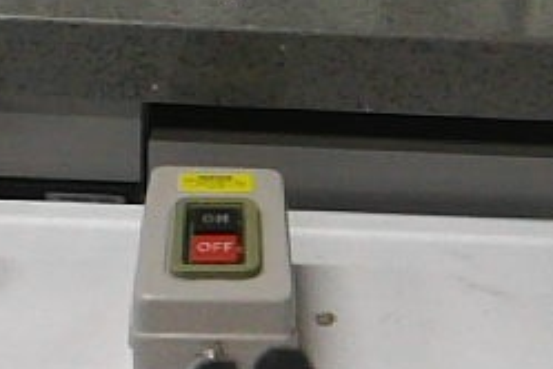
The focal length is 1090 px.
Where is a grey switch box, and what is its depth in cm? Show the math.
Pixel: (216, 267)
Edge pixels: (134, 286), (292, 286)
Size in pixels = 292 - 134 = 158 px
Physical size: about 5.6 cm
Depth = focal length * physical size / size in pixels = 1090 * 5.6 / 158 = 38.6 cm
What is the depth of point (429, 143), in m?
0.534
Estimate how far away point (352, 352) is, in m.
0.436
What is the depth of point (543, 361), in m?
0.437
